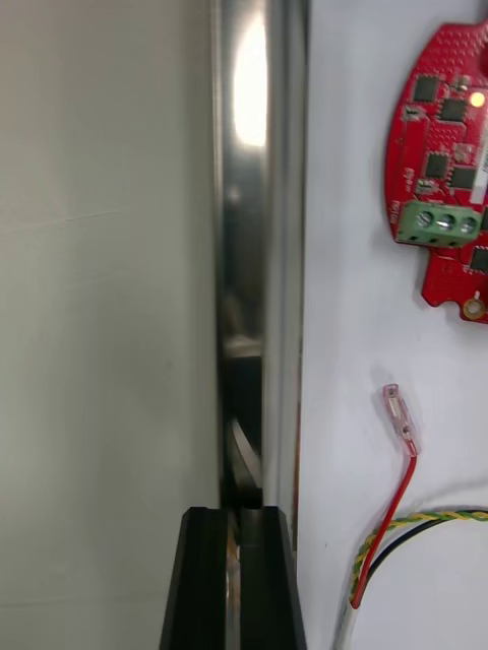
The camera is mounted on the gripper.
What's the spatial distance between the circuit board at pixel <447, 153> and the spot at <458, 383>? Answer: 6.6 cm
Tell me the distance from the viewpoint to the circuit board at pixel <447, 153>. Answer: 10.0 cm
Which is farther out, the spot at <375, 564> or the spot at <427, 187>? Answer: the spot at <375, 564>
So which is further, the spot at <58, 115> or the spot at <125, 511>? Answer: the spot at <125, 511>
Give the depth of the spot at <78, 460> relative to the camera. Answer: 12.9 cm
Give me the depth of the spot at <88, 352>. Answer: 12.0 cm
